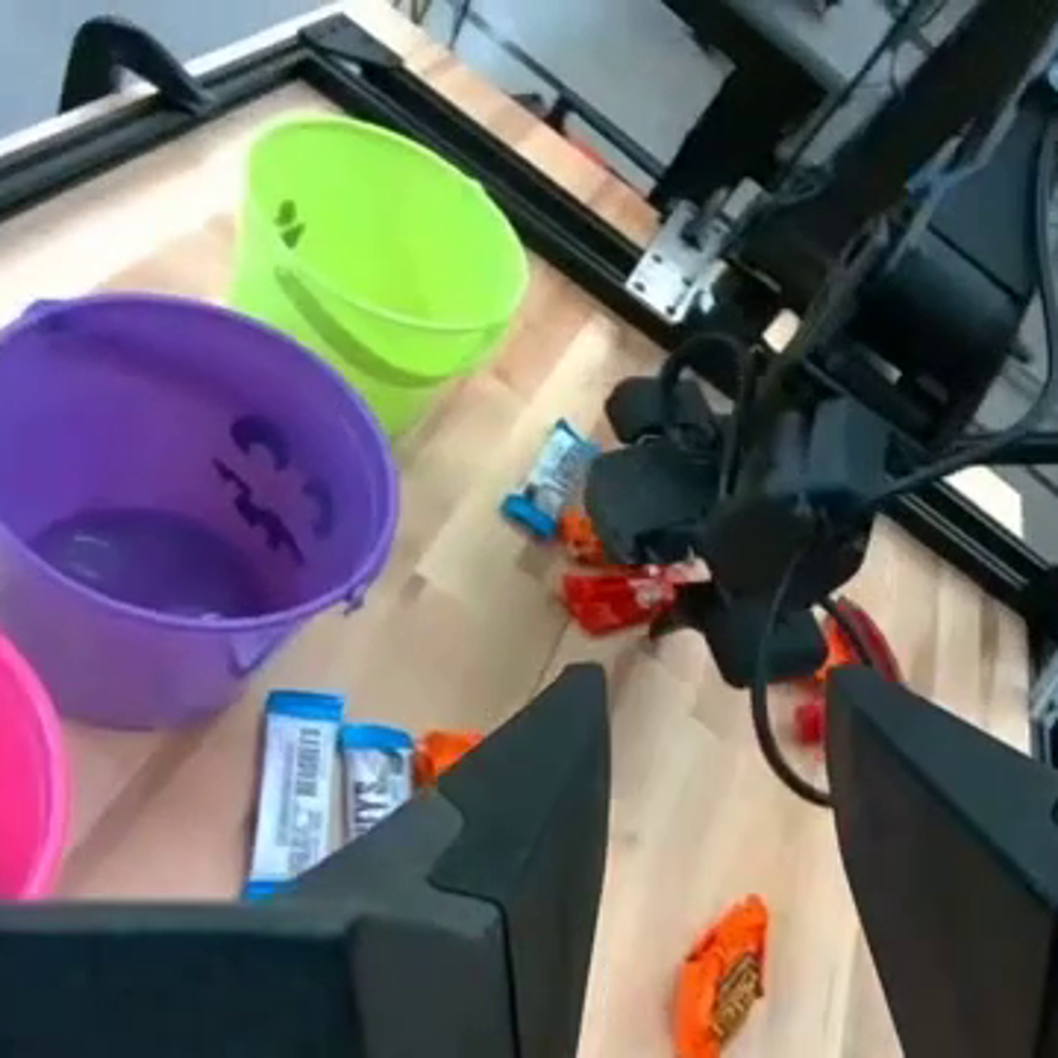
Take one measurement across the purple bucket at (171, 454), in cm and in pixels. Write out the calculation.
Actual span ≈ 14.4 cm
Edges: (25, 316), (280, 642)
Span in pixels = √((280 - 25)² + (642 - 316)²) = 414 px
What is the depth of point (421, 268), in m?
0.551
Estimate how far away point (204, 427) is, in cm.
40.9
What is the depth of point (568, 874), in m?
0.077
